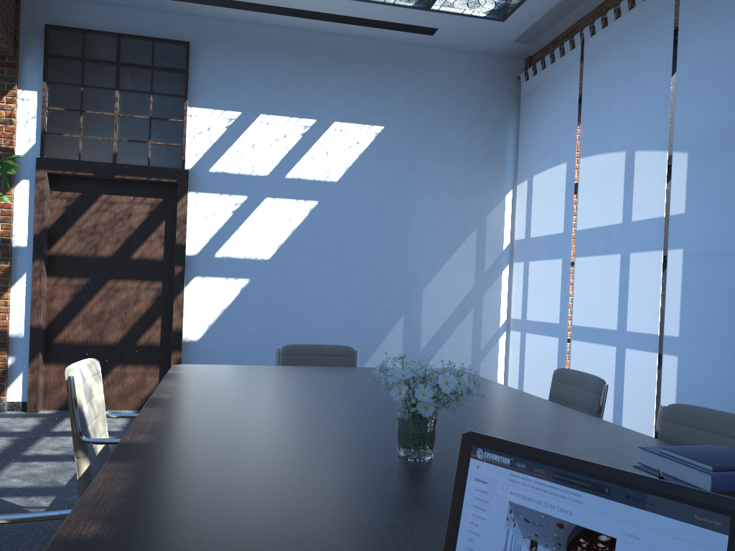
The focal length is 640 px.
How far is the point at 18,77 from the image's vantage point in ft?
19.9

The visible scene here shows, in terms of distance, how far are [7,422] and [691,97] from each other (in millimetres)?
6116

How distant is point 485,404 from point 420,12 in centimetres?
462

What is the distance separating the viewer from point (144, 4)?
620 cm

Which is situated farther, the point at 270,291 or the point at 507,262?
the point at 507,262

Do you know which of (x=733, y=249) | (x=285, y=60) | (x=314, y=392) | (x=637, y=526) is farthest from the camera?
(x=285, y=60)

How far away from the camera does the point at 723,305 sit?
13.4ft

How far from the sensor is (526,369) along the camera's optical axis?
669 cm

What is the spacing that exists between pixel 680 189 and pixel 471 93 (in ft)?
10.3

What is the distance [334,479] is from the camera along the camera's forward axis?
161 cm

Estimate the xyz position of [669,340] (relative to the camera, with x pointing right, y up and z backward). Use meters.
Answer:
(2.16, -0.28, -4.56)

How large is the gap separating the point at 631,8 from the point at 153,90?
4.45m

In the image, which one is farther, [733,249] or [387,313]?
[387,313]

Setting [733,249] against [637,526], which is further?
[733,249]

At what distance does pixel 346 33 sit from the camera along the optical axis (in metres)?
6.69

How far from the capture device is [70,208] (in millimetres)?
6240

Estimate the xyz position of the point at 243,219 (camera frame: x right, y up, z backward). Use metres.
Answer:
(-1.27, 0.83, -6.54)

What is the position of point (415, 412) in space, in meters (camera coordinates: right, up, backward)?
(0.14, -0.32, -1.82)

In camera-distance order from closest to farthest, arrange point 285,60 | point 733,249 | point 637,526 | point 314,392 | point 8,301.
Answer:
1. point 637,526
2. point 314,392
3. point 733,249
4. point 8,301
5. point 285,60

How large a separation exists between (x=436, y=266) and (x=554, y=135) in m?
1.81

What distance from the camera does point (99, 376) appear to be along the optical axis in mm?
3013

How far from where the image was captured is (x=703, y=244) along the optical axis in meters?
4.27

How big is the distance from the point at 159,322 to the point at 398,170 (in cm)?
297
